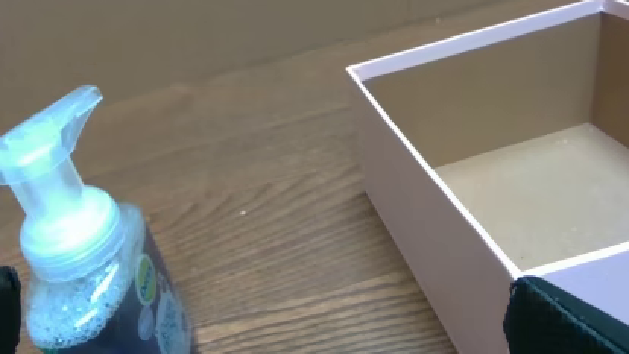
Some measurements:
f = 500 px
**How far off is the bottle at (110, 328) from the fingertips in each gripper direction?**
6.5 cm left, 9.4 cm down and 7.2 cm forward, relative to the hand.

